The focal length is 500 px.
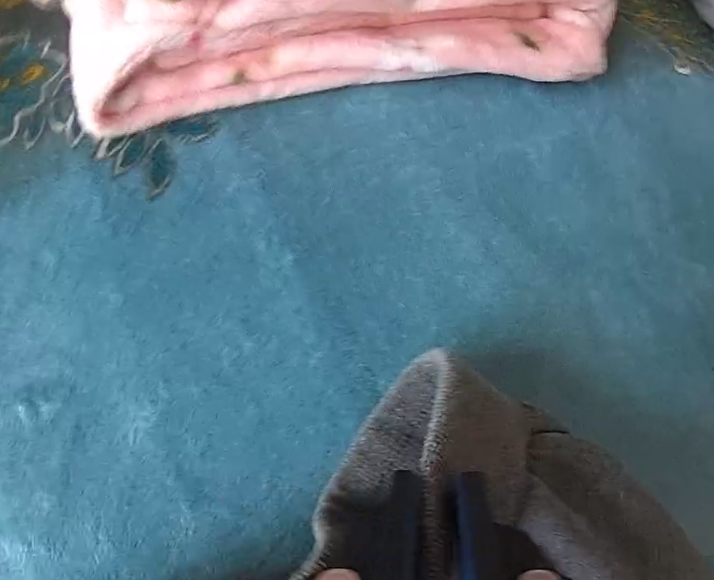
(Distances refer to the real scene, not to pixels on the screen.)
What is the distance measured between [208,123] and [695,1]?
1.569 ft

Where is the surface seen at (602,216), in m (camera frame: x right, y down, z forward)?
(0.121, -0.040, 0.226)

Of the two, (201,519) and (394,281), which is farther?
(394,281)

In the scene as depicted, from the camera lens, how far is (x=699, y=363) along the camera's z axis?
208 mm

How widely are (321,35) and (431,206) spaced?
9.3 cm

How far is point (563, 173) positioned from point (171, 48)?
189mm

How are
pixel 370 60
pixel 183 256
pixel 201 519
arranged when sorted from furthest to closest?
pixel 370 60
pixel 183 256
pixel 201 519

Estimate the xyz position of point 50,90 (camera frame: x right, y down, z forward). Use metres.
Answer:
(-0.150, -0.100, 0.194)

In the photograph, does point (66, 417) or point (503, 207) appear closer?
point (66, 417)

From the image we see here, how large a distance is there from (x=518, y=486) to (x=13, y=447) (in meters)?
0.17

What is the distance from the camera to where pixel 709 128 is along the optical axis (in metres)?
0.28

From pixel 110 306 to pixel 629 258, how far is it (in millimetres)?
232

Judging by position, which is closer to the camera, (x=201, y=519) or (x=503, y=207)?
(x=201, y=519)

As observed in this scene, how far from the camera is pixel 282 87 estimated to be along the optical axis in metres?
0.21

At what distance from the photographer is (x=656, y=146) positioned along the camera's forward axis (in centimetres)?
25.8

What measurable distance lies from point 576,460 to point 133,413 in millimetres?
145

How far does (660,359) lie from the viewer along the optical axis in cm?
20.4

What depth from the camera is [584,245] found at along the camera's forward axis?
0.711 feet

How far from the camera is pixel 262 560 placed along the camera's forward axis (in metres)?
0.14

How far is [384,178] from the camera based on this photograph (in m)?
0.21

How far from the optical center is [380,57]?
21.1 cm

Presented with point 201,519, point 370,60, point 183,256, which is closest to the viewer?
point 201,519

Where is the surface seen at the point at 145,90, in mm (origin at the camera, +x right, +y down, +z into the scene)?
(-90, -85, 184)
